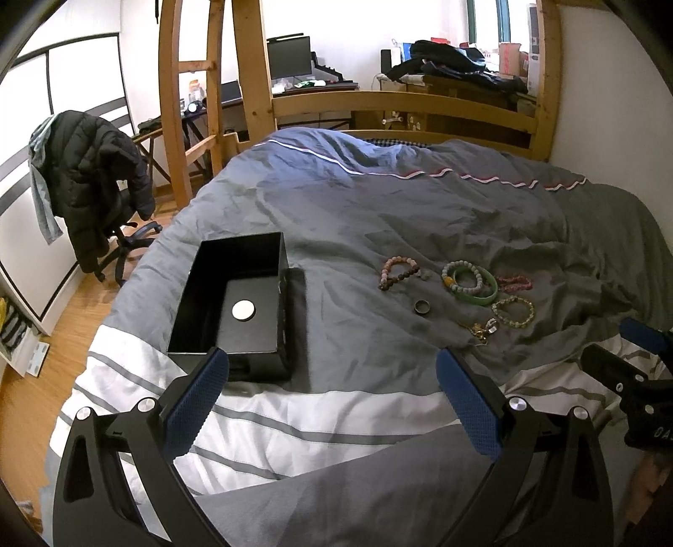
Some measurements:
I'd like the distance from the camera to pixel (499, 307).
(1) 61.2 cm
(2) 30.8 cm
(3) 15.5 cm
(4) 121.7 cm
2

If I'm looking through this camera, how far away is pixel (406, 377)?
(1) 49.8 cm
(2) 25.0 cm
2

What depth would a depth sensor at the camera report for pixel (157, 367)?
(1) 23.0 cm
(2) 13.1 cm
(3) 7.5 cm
1

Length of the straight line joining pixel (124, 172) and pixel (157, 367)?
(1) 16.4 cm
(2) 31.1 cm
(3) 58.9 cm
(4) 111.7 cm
4

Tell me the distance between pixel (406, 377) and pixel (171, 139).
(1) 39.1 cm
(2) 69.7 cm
2

